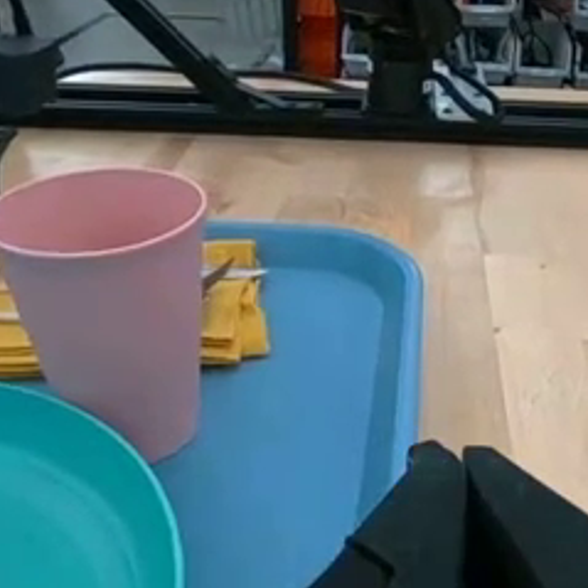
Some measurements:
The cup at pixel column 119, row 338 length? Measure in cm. 10.3
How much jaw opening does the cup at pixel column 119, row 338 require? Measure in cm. 6.7
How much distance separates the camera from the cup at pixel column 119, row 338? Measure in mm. 305
